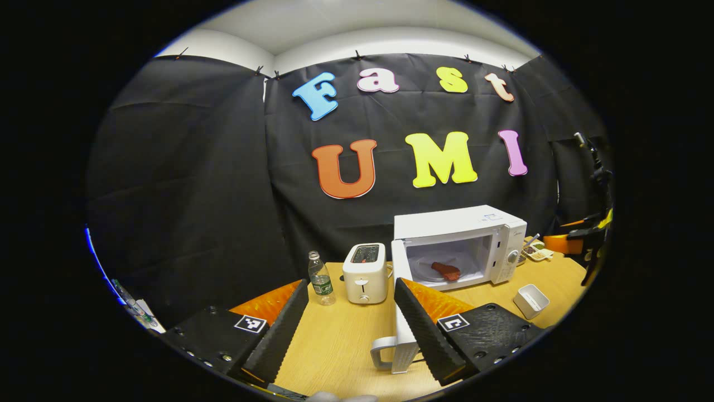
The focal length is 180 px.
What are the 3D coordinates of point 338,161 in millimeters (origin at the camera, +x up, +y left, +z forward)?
(233, 82, 843)

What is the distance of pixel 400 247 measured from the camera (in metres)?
0.397

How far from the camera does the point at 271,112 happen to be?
78.9 cm

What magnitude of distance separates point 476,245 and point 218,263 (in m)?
1.020

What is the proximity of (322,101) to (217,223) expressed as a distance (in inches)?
33.87

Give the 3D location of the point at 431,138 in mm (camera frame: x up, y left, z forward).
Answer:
(374, -384, 792)

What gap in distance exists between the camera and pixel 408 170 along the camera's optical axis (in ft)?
2.682

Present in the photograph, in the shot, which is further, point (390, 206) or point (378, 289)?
point (390, 206)

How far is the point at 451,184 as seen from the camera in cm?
79.2

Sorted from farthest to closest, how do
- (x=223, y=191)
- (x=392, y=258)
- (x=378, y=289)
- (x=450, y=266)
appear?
(x=223, y=191)
(x=450, y=266)
(x=378, y=289)
(x=392, y=258)

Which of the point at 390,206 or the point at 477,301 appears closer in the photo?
the point at 477,301

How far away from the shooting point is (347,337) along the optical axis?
13.43 inches

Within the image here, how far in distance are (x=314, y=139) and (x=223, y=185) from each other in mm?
509

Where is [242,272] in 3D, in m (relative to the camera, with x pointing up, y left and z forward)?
(-0.359, 0.513, 0.637)

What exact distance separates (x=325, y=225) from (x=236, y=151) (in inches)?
23.64

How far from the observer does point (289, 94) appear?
81.6cm

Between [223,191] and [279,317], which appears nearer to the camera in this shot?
[279,317]

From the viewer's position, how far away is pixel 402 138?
81.1cm

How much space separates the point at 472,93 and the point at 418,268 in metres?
1.136

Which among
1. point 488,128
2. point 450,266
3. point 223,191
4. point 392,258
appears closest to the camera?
point 392,258

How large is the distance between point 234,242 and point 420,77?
1.371m

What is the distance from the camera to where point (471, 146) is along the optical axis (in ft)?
2.484

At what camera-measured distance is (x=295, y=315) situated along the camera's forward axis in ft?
0.328
